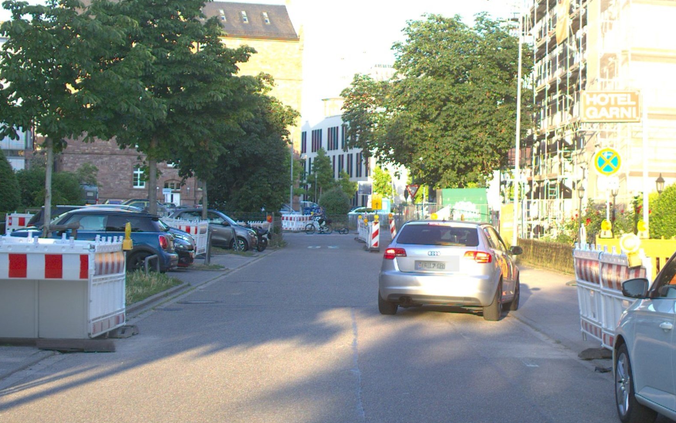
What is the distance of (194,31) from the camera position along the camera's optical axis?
125 feet

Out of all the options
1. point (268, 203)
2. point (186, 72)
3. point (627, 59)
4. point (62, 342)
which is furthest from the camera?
point (268, 203)

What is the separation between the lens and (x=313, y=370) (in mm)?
13414

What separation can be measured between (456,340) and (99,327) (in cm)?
426

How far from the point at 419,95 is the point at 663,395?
189 ft

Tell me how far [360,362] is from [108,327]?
3.13 m

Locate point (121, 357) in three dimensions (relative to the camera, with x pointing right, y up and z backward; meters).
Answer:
(-2.18, -1.45, -14.88)

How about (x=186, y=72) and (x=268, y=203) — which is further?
(x=268, y=203)

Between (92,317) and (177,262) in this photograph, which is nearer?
(92,317)

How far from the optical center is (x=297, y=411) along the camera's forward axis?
1062 cm

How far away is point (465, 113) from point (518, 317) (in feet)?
140

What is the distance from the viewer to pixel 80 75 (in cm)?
2436

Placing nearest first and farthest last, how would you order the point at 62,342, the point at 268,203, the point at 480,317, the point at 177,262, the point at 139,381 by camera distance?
the point at 139,381 < the point at 62,342 < the point at 480,317 < the point at 177,262 < the point at 268,203

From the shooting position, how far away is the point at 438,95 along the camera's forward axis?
65092 mm

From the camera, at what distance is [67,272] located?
595 inches

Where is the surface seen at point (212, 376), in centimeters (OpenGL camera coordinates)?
(-110, -143, -1297)

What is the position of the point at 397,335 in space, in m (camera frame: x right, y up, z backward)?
(0.70, -1.46, -17.43)

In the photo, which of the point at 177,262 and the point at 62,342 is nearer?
the point at 62,342

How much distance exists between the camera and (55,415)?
10.4 metres

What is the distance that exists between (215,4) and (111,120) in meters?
15.0

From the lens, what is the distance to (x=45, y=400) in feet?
36.9

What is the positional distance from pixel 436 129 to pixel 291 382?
53186 mm

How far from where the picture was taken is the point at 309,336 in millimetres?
17213
